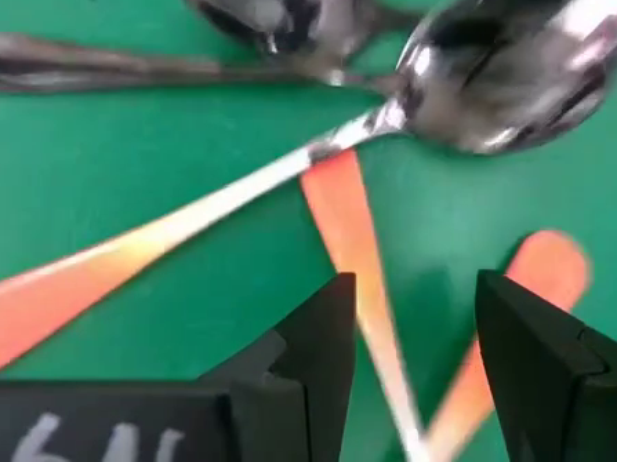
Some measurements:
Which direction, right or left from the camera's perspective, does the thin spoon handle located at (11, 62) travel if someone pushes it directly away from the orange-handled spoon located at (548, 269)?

Left

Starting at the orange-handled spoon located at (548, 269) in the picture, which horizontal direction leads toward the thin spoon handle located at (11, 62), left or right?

Left

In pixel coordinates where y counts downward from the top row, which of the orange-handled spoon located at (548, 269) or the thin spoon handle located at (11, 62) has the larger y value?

The orange-handled spoon

